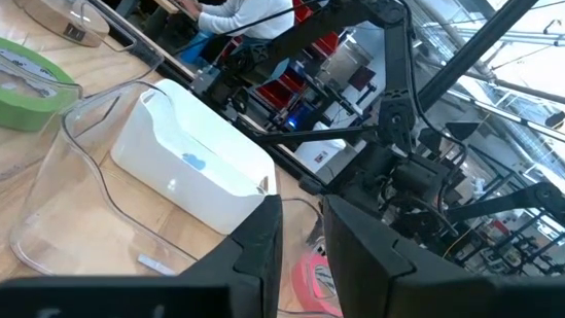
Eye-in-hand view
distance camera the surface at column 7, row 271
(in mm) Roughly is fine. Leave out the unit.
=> 211
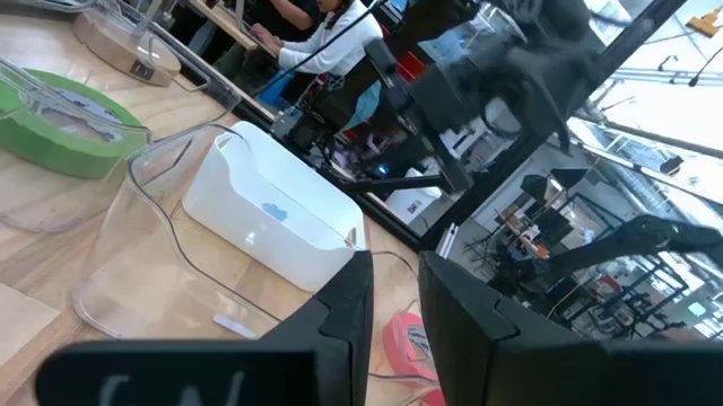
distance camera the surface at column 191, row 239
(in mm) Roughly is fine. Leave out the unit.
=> 355
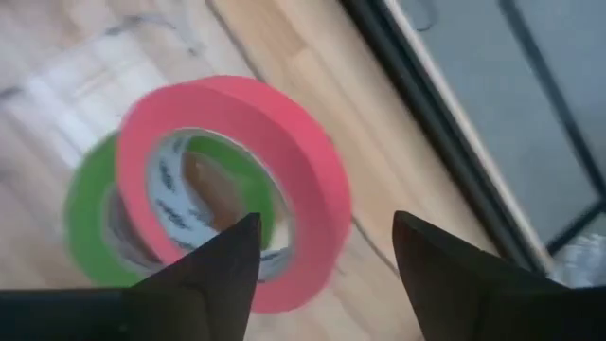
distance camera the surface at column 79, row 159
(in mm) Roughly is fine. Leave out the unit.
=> 203
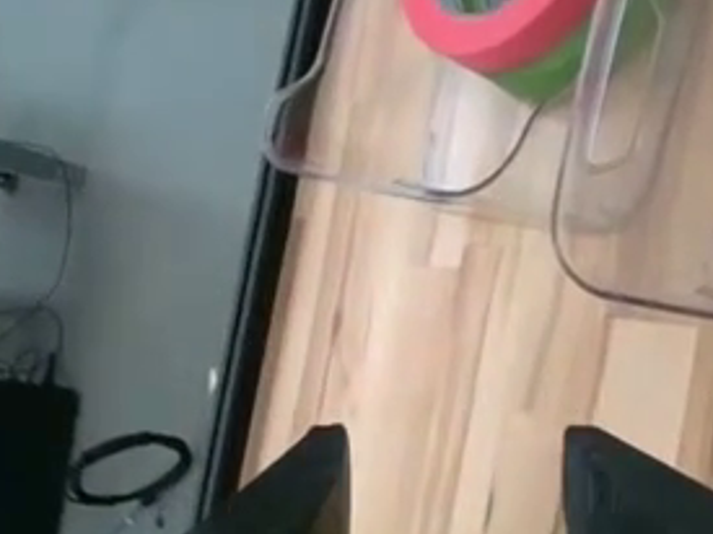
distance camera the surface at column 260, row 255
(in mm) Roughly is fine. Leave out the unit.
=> 580
